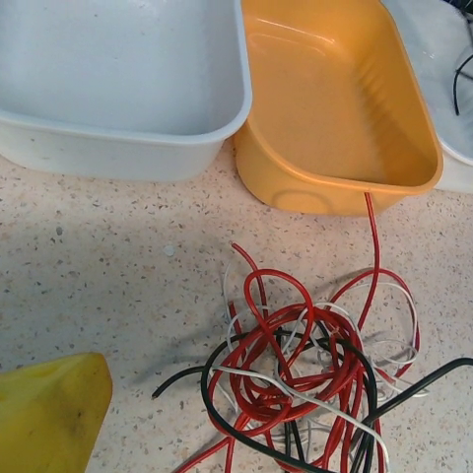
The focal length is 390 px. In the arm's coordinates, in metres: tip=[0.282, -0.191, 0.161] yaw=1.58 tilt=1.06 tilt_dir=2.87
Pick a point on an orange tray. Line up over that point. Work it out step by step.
Orange tray: pixel (338, 128)
Going straight down, the gripper lands at: (179, 418)
Gap right in the image ≈ 0.105 m
Gap up in the image ≈ 0.253 m
Image right, in the arm's axes = (cos(yaw), sin(yaw)) = (cos(1.58), sin(1.58)) = (-0.009, 1.000)
Image up, in the arm's axes = (-sin(yaw), cos(yaw)) = (-1.000, -0.009)
Move = gap right × image right + gap up × image up = 0.105 × (-0.009, 1.000) + 0.253 × (-1.000, -0.009) = (-0.254, 0.103) m
Goal = tip + move = (0.282, -0.191) + (-0.254, 0.103) = (0.028, -0.088) m
Distance to move = √((-0.254)² + 0.103²) = 0.274 m
Lined up before the move (within 0.02 m)? 0.274 ≥ 0.02, so no
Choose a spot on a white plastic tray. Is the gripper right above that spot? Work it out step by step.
White plastic tray: pixel (98, 89)
Going straight down, the gripper lands at: (179, 418)
Gap right in the image ≈ -0.094 m
Gap up in the image ≈ 0.210 m
Image right, in the arm's axes = (cos(yaw), sin(yaw)) = (cos(1.58), sin(1.58)) = (-0.009, 1.000)
Image up, in the arm's axes = (-sin(yaw), cos(yaw)) = (-1.000, -0.009)
Move = gap right × image right + gap up × image up = -0.094 × (-0.009, 1.000) + 0.210 × (-1.000, -0.009) = (-0.209, -0.096) m
Goal = tip + move = (0.282, -0.191) + (-0.209, -0.096) = (0.073, -0.287) m
Distance to move = √((-0.209)² + (-0.096)²) = 0.230 m
Lined up (within 0.02 m)? 0.230 ≥ 0.02, so no
